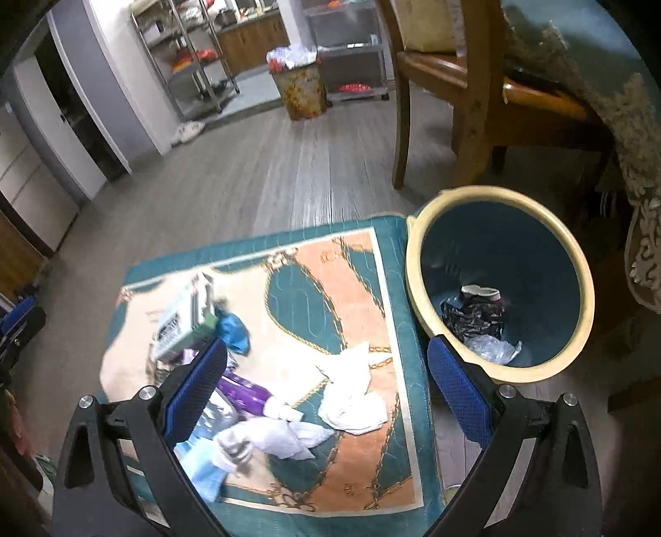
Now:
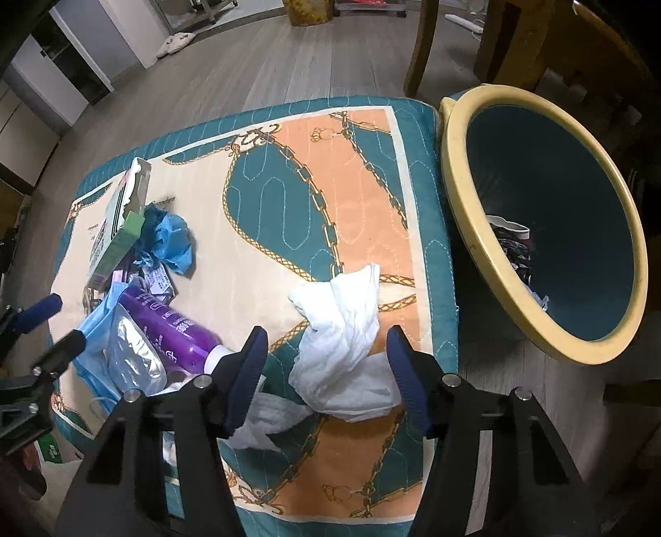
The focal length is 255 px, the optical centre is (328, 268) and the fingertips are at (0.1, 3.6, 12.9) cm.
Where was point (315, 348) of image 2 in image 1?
[333, 393]
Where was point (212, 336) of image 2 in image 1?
[266, 391]
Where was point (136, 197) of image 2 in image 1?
[208, 302]
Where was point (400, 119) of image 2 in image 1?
[380, 238]
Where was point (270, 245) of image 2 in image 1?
[301, 334]
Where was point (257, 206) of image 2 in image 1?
[290, 309]
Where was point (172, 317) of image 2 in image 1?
[239, 380]
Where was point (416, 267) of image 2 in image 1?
[391, 341]
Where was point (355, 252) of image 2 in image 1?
[354, 335]
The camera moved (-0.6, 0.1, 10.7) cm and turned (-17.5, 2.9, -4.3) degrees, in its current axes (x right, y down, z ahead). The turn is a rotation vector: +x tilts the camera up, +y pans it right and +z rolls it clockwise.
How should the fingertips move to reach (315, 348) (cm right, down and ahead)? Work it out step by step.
In image 1: (333, 393)
Lens distortion: too large to triangulate
Depth ≈ 13.5 cm
Right of the camera ≈ -0.7 cm
Down from the camera ≈ 4.4 cm
From the fingertips = (right, down, depth) − fingertips = (-0.7, 4.4, 13.5) − (0.1, 3.6, 12.9) = (-0.8, 0.8, 0.6) cm
Is that point where the fingertips would close? yes
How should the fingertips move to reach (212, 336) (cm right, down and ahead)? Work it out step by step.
In image 1: (266, 391)
Lens distortion: large, but it mostly cancels out here
Corrected for the turn = (266, 391) rotated by (17.5, -2.9, 4.3) degrees = (253, 301)
Parallax in x = 253 − 212 = 41 px
Pixels from centre = 253 − 328 = -75 px
Depth = (focal length × move right − pixels from centre × move ahead) ÷ parallax = (255 × (-0.6) − (-75) × 10.7) ÷ 41 = (-153 − (-802.5)) ÷ 41 = 649.5 ÷ 41 = 15.8 cm
Right of the camera ≈ -7.9 cm
Down from the camera ≈ 4.7 cm
From the fingertips = (right, down, depth) − fingertips = (-7.9, 4.7, 15.8) − (0.1, 3.6, 12.9) = (-8.0, 1.1, 2.9) cm
Is that point where the fingertips would close? no
